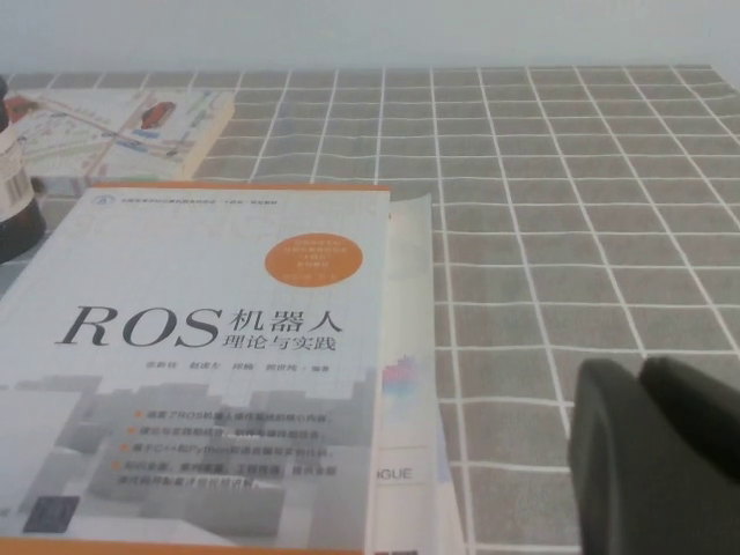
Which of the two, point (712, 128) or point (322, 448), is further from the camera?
Farther: point (712, 128)
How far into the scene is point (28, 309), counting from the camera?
Around 33.8 centimeters.
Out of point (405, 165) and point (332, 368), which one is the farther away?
That's point (405, 165).
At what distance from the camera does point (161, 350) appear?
Estimated at 31.3 centimeters.
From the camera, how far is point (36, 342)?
Close to 31.8 centimeters.
